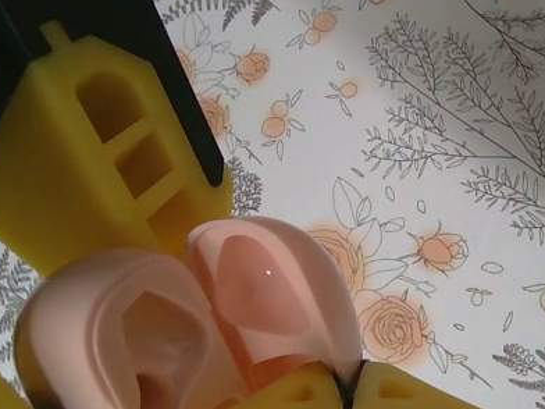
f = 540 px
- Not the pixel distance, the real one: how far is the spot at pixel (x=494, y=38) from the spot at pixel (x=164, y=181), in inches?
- Approximately 7.8 inches
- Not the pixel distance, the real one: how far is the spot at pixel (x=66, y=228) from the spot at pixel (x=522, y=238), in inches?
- Approximately 7.0 inches
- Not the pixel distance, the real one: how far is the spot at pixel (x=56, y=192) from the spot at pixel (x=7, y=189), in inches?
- Approximately 0.5 inches
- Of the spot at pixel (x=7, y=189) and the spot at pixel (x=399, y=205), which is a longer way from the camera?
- The spot at pixel (x=399, y=205)
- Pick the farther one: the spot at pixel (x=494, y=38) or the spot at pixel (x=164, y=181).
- The spot at pixel (x=494, y=38)
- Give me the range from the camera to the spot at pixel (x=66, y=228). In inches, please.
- Approximately 3.7 inches
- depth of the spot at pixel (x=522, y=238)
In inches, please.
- Approximately 8.3 inches
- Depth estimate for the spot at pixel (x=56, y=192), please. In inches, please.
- Approximately 3.5 inches
